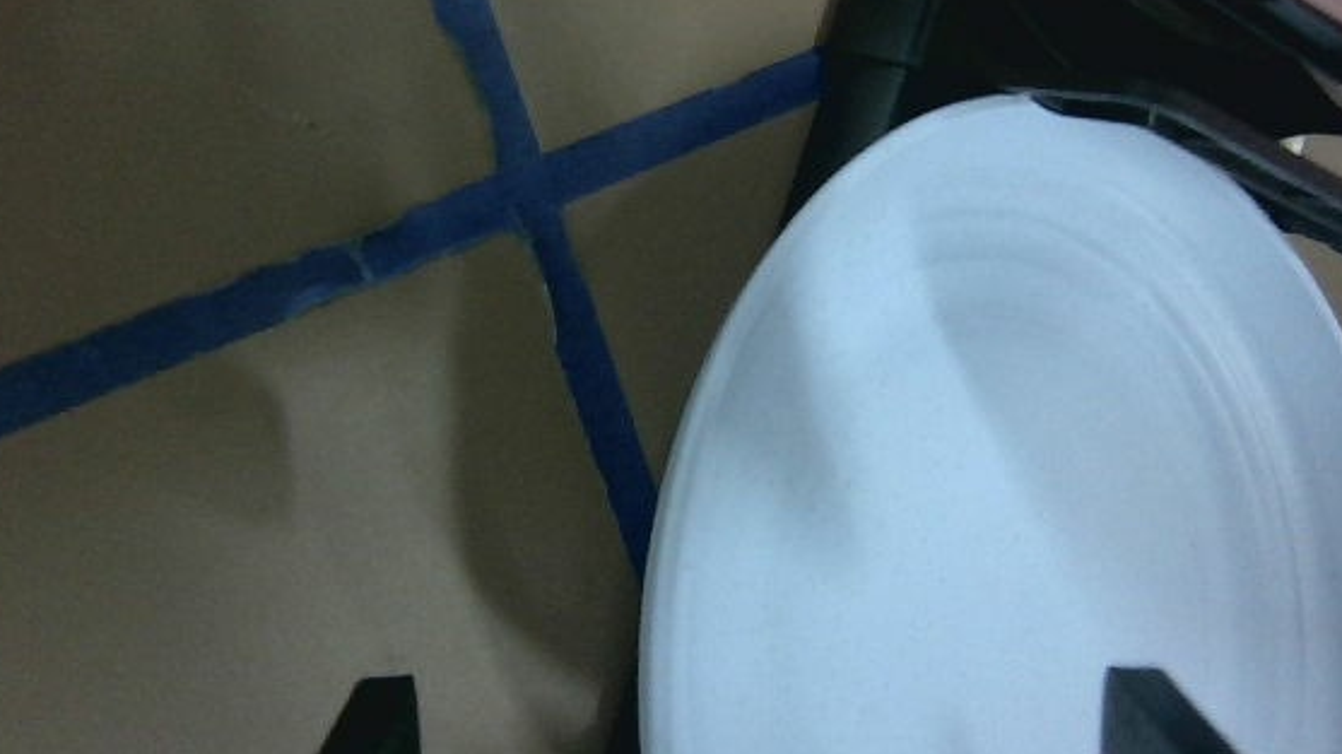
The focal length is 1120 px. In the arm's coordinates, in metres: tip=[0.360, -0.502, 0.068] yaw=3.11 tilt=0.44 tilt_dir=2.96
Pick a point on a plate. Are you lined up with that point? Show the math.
Plate: at (1020, 516)
Going straight down, the gripper lands at: (599, 555)
Offset right in the image ≈ 0.087 m
Offset up in the image ≈ -0.003 m
Image right, in the arm's axes = (cos(yaw), sin(yaw)) = (cos(3.11), sin(3.11)) = (-1.000, 0.032)
Image up, in the arm's axes = (-sin(yaw), cos(yaw)) = (-0.032, -1.000)
Move = offset right × image right + offset up × image up = 0.087 × (-1.000, 0.032) + (-0.003) × (-0.032, -1.000) = (-0.087, 0.006) m
Target = tip + move = (0.360, -0.502) + (-0.087, 0.006) = (0.273, -0.496) m
Length of the move = √((-0.087)² + 0.006²) = 0.087 m
Lined up (within 0.02 m)? 0.087 ≥ 0.02, so no
